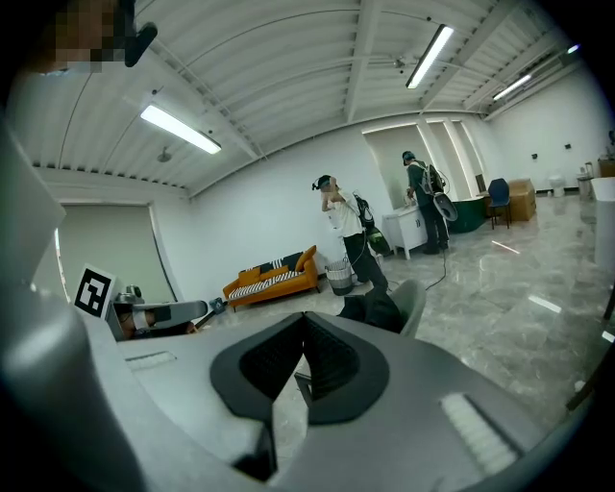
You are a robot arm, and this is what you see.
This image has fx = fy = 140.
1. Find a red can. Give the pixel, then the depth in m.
Red can not found
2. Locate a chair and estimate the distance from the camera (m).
(415, 296), 0.36 meters
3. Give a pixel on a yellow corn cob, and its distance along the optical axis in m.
No yellow corn cob in view
